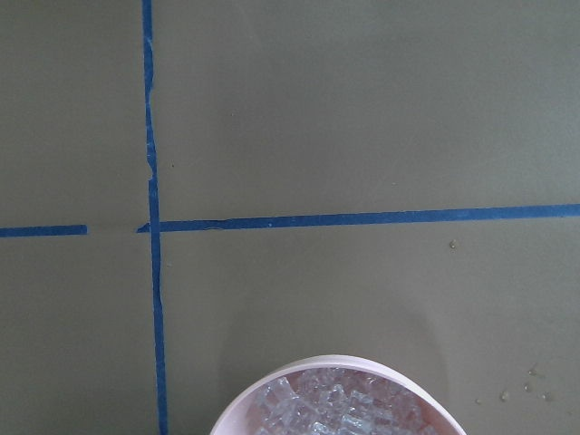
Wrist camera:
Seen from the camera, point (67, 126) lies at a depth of 42.1 cm.
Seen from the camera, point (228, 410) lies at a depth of 29.4 cm.
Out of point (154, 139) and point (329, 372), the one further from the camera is point (154, 139).
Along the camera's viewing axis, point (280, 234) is 38.7 cm out.
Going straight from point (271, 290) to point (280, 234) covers 5.3 cm.
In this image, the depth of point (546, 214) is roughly 35.0 cm.
